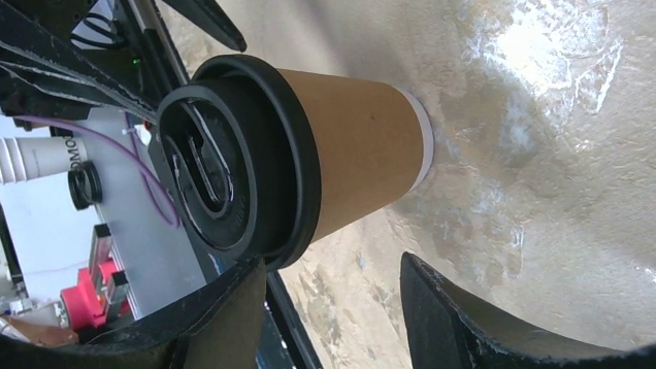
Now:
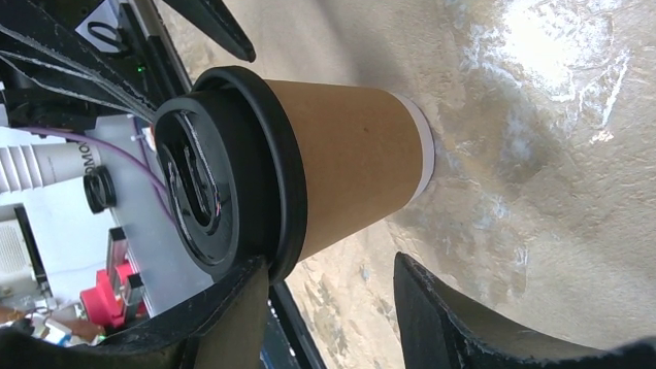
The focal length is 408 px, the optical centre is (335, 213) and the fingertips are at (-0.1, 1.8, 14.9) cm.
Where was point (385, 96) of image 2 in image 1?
[385, 87]
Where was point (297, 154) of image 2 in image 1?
[311, 138]
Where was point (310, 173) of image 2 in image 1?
[324, 157]
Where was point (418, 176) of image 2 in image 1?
[419, 164]
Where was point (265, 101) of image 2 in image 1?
[278, 87]
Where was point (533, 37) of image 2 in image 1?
[533, 28]
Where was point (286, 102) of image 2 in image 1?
[297, 89]
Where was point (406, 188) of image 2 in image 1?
[409, 174]
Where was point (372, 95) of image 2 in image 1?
[374, 85]
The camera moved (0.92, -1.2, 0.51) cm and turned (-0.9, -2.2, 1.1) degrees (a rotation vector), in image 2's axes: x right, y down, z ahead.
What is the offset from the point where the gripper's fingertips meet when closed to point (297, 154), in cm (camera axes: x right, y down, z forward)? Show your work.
Same point in image 1: (311, 138)
Lens distortion: small
With the camera's turn undone = (311, 138) rotated by (0.9, 2.2, -1.1) degrees = (325, 132)
Shift in x = 325 - 297 = 28 px
Pixels from centre = 325 - 335 = -10 px
Depth = (focal length * move right - pixels from centre * move ahead) / shift = (408 * 0.92 - (-10) * 0.51) / 28 = (375.36 - (-5.1)) / 28 = 380.46 / 28 = 13.6 cm
Right of the camera = (x - centre x) * depth / focal length = (297 - 335) * 13.6 / 408 = -1.3 cm
Down from the camera = (y - centre y) * depth / focal length = (154 - 213) * 13.6 / 408 = -2.0 cm
From the fingertips = (right, down, depth) - fingertips = (-1.3, -2.0, 13.6) - (-0.1, 1.8, 14.9) = (-1.2, -3.8, -1.3) cm
Between the fingers? no
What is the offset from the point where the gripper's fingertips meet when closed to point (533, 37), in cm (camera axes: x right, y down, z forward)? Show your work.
Same point in image 1: (533, 28)
Lens distortion: small
With the camera's turn undone = (533, 28) rotated by (0.9, 2.2, -1.1) degrees = (551, 12)
Shift in y = 12 - 37 = -25 px
Pixels from centre = 12 - 213 = -201 px
Depth = (focal length * move down - pixels from centre * move ahead) / shift = (408 * (-1.2) - (-201) * 0.51) / (-25) = (-489.6 - (-102.51)) / (-25) = -387.09 / (-25) = 15.5 cm
Right of the camera ≈ 7.7 cm
Down from the camera ≈ -6.8 cm
From the fingertips = (right, down, depth) - fingertips = (7.7, -6.8, 15.5) - (-0.1, 1.8, 14.9) = (7.8, -8.6, 0.6) cm
Between the fingers? no
